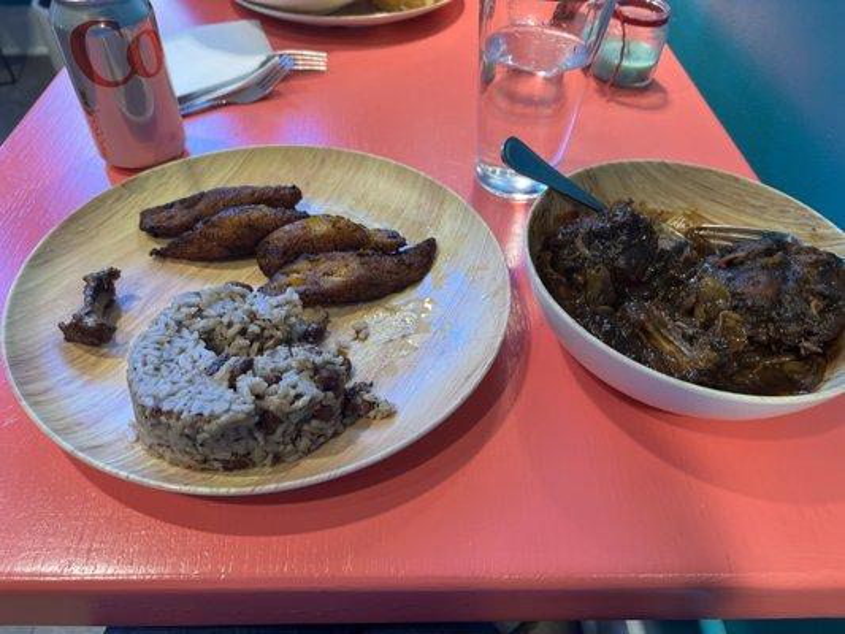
### From where this photo was taken, how far away is the silverware near (581,197)? Tell me briefly.
The silverware near (581,197) sits about 50.6cm away.

### Estimate depth: the white ceramic bowl near (680,210). Tell me briefly.
That's 52.7cm.

### Tell me the distance from the viewpoint to point (428,314). Tell me briefly.
About 49.7cm.

